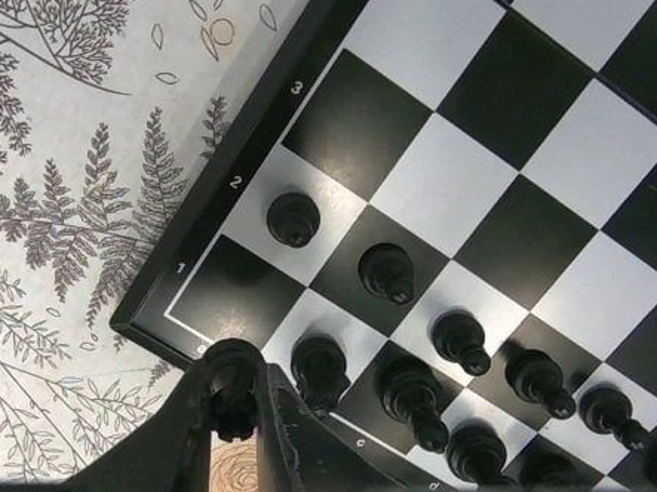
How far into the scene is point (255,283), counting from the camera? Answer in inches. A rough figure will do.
8

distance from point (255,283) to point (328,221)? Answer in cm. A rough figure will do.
3

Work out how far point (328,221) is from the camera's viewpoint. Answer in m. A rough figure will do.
0.20

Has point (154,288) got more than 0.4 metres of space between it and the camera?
nope

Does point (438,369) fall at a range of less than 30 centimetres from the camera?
yep

